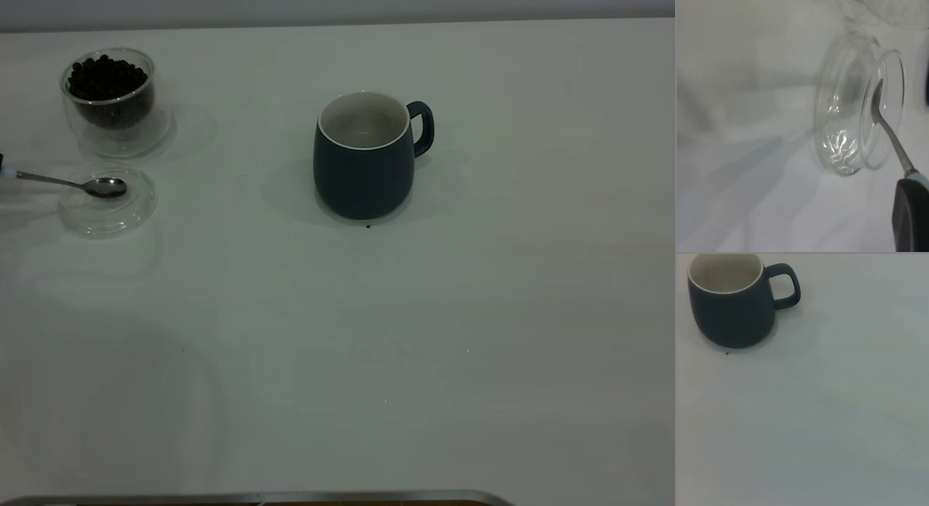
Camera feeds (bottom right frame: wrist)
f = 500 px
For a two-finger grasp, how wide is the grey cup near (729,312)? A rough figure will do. about 4 in
